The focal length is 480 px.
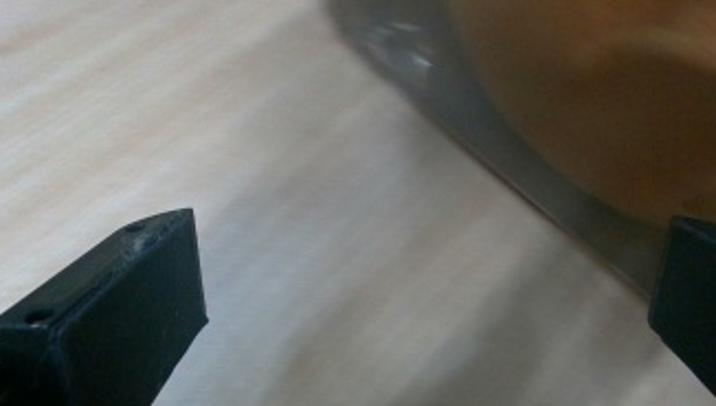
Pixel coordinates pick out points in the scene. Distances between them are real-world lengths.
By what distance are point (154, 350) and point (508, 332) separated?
0.09m

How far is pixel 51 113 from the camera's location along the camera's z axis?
0.525ft

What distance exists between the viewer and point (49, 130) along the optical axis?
15.8cm

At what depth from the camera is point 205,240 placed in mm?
141

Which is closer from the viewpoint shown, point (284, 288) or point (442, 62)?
point (284, 288)

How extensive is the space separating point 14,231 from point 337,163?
0.10m

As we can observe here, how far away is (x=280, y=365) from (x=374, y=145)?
0.07 m

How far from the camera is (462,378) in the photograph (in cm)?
12.3

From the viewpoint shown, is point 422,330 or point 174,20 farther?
point 174,20

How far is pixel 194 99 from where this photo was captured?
0.525 feet

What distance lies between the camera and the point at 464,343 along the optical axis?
0.13 m

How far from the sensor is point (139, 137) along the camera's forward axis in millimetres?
155

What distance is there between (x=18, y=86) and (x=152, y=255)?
5.03 inches

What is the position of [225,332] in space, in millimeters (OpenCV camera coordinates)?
(-36, 35, 130)

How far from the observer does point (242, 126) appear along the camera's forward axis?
15.5 centimetres

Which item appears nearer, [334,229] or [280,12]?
[334,229]

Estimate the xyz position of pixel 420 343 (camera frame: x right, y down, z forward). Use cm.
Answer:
(1.7, 3.8, 12.7)

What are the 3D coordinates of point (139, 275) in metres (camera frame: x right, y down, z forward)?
(-0.033, 0.011, 0.074)

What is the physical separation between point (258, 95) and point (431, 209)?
0.07m

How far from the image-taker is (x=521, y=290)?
13.1cm

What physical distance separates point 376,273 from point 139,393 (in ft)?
0.24
